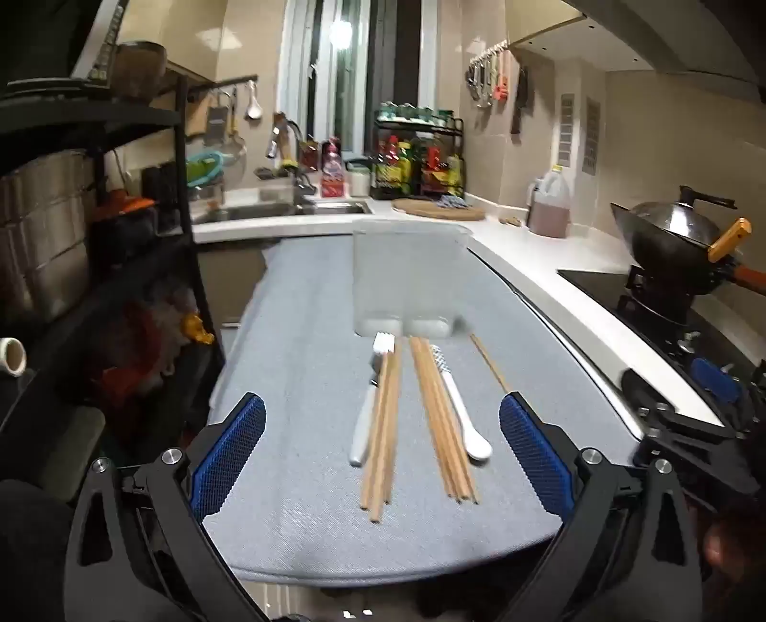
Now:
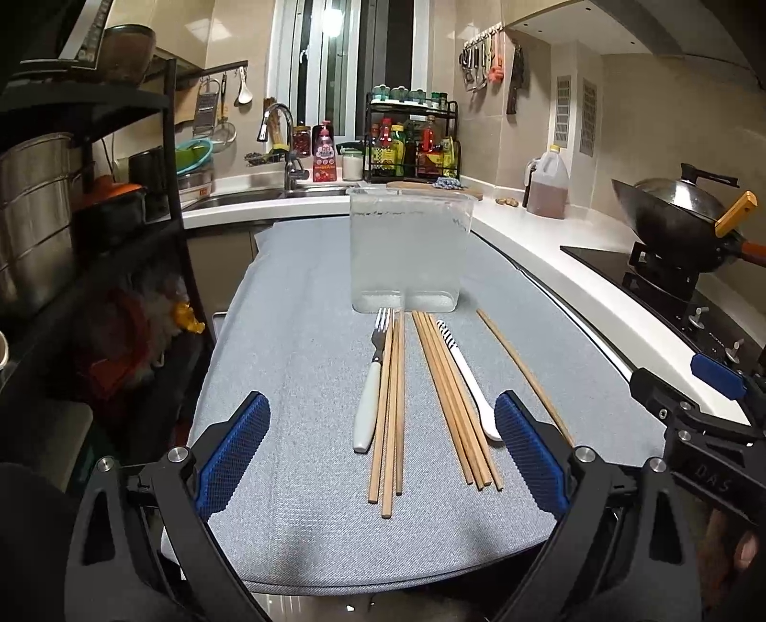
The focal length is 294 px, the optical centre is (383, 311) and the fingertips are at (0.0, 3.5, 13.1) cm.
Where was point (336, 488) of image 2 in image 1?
[332, 495]
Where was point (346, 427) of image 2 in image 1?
[343, 442]
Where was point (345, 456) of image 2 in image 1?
[342, 467]
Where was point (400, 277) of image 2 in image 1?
[400, 302]
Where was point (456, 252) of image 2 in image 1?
[452, 282]
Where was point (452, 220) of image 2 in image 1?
[451, 245]
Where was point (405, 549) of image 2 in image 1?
[392, 550]
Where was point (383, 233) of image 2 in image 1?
[385, 258]
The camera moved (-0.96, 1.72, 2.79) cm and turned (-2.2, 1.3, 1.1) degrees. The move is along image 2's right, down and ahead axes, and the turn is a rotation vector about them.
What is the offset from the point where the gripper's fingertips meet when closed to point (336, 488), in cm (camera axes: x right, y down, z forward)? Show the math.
Same point in image 1: (332, 495)
Lens distortion: too large to triangulate
Depth ≈ 17.8 cm
Right of the camera ≈ -3.3 cm
Down from the camera ≈ 12.5 cm
Offset = (right, down, depth) − fingertips = (-3.3, 12.5, 17.8) − (0.0, 3.5, 13.1) = (-3.3, 9.0, 4.7) cm
Is that point where the fingertips would close? no
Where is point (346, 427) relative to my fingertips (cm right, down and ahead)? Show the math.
Same point in image 1: (343, 442)
Lens distortion: small
Without the rotation = (343, 442) rotated by (2.2, -1.3, -1.1) degrees = (339, 430)
Disparity in x = 339 − 346 = -7 px, too small to triangulate
Depth ≈ 22.7 cm
Right of the camera ≈ -3.0 cm
Down from the camera ≈ 9.6 cm
Offset = (right, down, depth) − fingertips = (-3.0, 9.6, 22.7) − (0.0, 3.5, 13.1) = (-3.0, 6.1, 9.6) cm
Is that point where the fingertips would close? no
